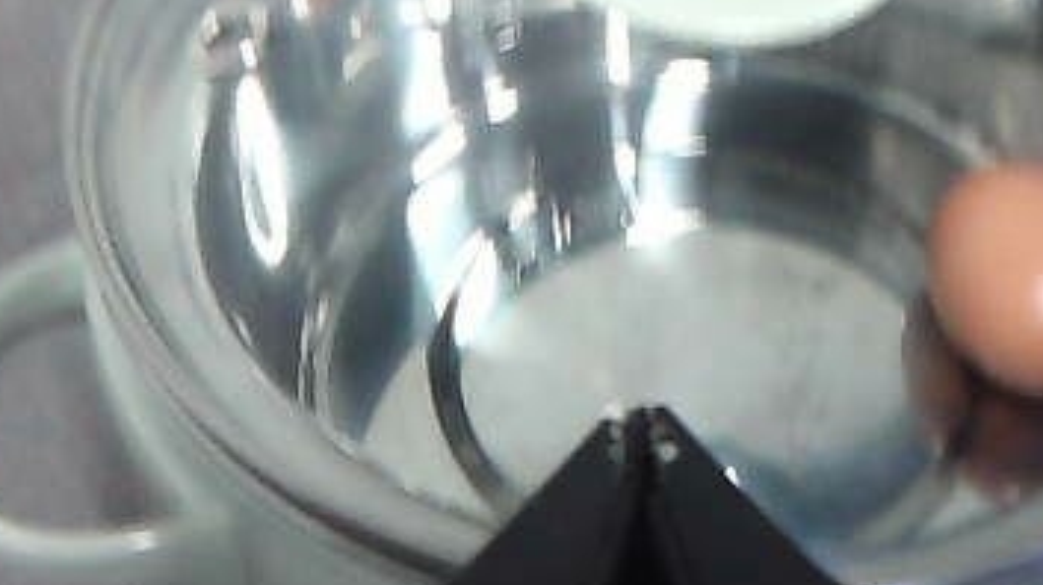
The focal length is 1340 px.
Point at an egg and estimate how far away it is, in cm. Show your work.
Pixel: (1020, 252)
Edges: (1020, 163), (1020, 391)
Size in the image = 391 - 163 = 228 px
Physical size ≈ 5.1 cm
Distance = focal length · physical size / size in the image = 1340 · 5.1 / 228 = 30.0 cm
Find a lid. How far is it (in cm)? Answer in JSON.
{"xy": [864, 240], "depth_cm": 36.0}
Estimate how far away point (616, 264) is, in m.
0.37
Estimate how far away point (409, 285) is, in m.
0.33
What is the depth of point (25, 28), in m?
0.50
